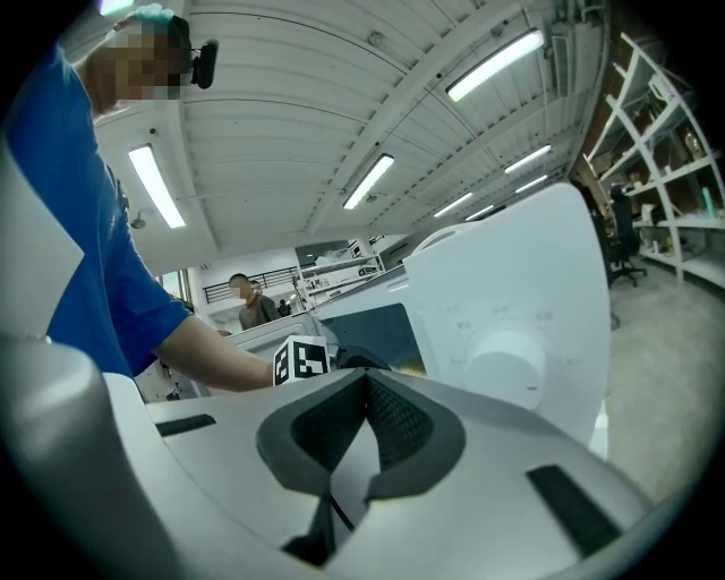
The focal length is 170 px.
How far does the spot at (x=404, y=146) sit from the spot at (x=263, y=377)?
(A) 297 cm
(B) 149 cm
A
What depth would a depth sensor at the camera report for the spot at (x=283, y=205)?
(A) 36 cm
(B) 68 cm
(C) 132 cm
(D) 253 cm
D
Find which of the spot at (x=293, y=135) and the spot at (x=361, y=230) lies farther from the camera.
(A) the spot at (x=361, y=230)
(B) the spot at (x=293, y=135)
A
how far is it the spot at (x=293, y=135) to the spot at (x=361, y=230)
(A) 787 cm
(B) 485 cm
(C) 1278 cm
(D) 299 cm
D
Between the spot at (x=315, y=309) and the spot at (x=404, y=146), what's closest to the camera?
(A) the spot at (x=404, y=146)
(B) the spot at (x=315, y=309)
B
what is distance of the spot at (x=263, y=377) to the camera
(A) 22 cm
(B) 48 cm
A
